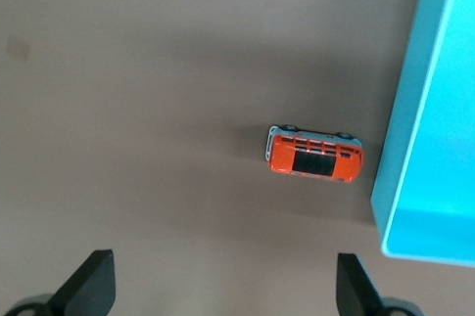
How far ahead, along the approach direction, is the bus at (315, 155) from the gripper fingers?

approx. 290 mm

left/right distance from the fingertips to the bus at (315, 155)

right by 87 mm

